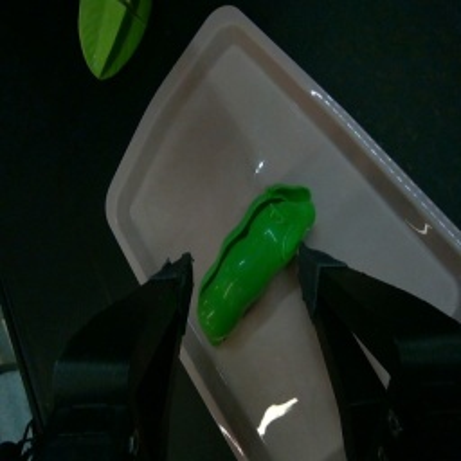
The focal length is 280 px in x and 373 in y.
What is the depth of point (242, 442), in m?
0.162
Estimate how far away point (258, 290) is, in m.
0.151
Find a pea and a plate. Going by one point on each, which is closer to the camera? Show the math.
Pea: at (256, 263), depth ≈ 14.6 cm
Plate: at (188, 108), depth ≈ 20.3 cm
Depths: 14.6 < 20.3
Answer: pea
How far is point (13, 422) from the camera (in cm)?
24.7
